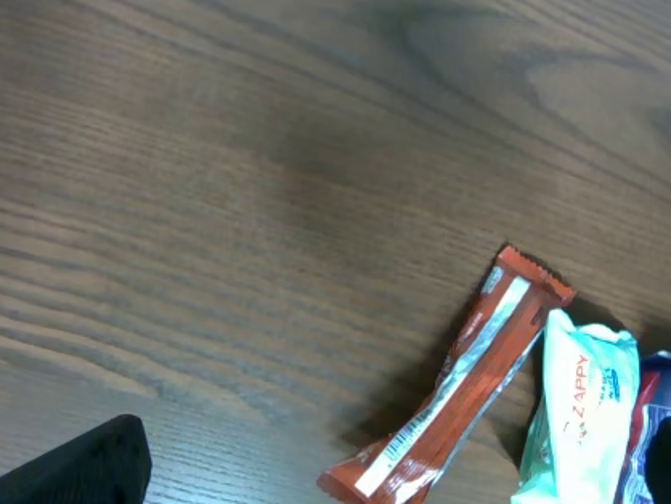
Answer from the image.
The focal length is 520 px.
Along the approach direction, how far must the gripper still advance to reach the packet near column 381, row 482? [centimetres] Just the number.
11.0

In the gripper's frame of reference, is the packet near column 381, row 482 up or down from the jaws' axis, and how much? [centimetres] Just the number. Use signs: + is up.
-13.7

